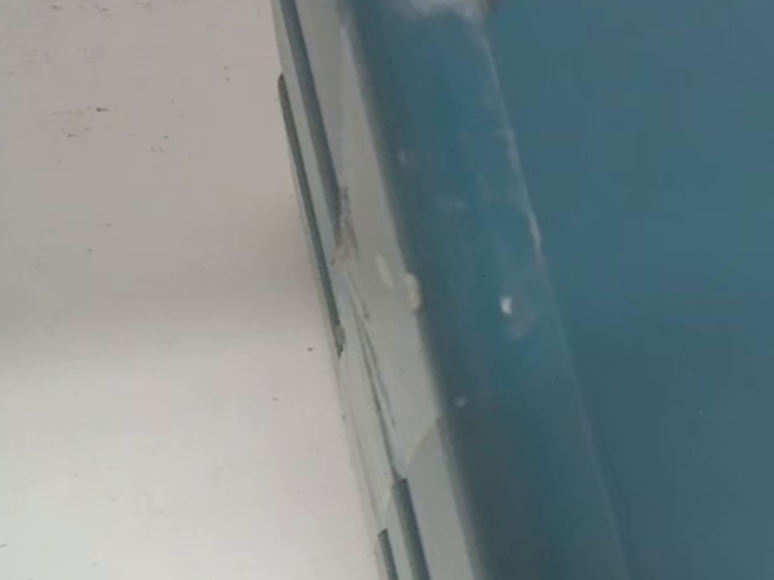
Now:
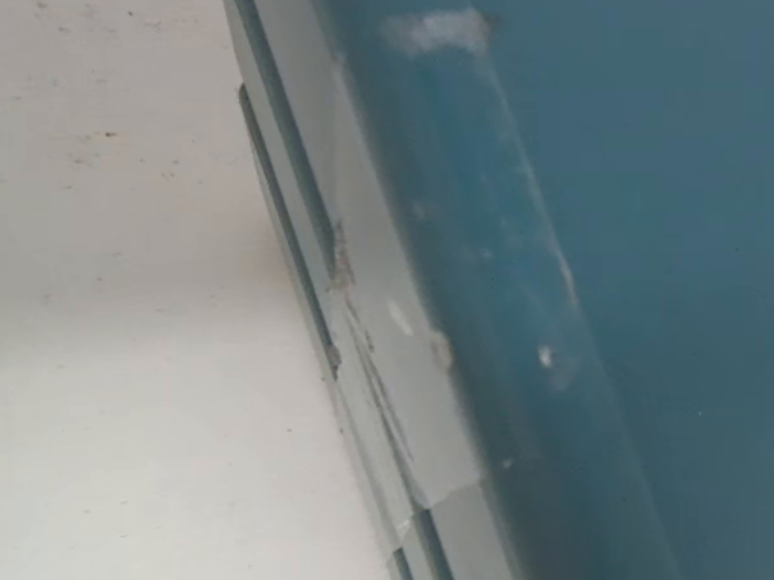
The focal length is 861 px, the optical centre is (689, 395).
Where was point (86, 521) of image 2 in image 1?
[75, 485]
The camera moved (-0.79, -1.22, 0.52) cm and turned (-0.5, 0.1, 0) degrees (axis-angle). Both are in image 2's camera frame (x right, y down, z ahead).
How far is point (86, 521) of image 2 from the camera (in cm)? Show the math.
Match in image 1: (75, 485)
Lens distortion: small
Without the rotation = (75, 485) rotated by (0.5, -0.1, 0) degrees = (73, 478)
Disparity in y = 478 − 521 = -43 px
Pixels from centre = 478 − 395 = 83 px
Depth = (focal length × move down − pixels from centre × move ahead) ÷ disparity = (861 × (-1.22) − 83 × 0.52) ÷ (-43) = (-1050.42 − 43.16) ÷ (-43) = -1093.58 ÷ (-43) = 25.4 cm
